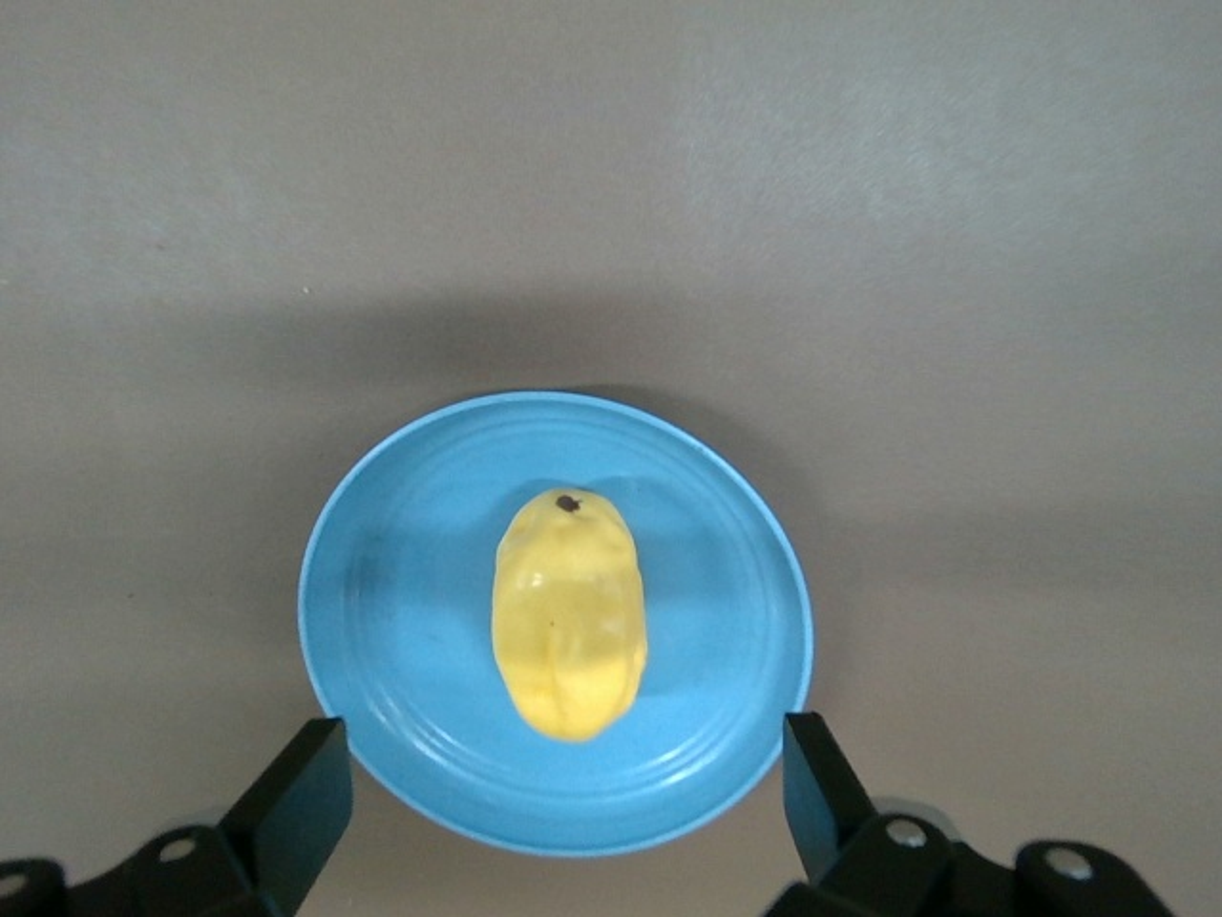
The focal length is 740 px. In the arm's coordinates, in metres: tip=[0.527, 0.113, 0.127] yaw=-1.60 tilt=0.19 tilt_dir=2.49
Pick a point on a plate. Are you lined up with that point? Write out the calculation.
Plate: pixel (382, 574)
Where the gripper would land: (602, 595)
Error right in the picture ≈ -0.094 m
Error up in the picture ≈ -0.019 m, after correcting for the viewing angle (in raw pixels, the point is above the landing spot)
Picture right, in the arm's axes = (cos(yaw), sin(yaw)) = (cos(-1.60), sin(-1.60)) = (-0.029, -1.000)
Picture up, in the arm's axes = (-sin(yaw), cos(yaw)) = (1.000, -0.029)
Move = error right · picture right + error up · picture up = -0.094 · (-0.029, -1.000) + (-0.019) · (1.000, -0.029) = (-0.016, 0.095) m
Goal = tip + move = (0.527, 0.113) + (-0.016, 0.095) = (0.511, 0.208) m
Distance to move = √((-0.016)² + 0.095²) = 0.096 m
Lined up (within 0.02 m)? 0.096 ≥ 0.02, so no
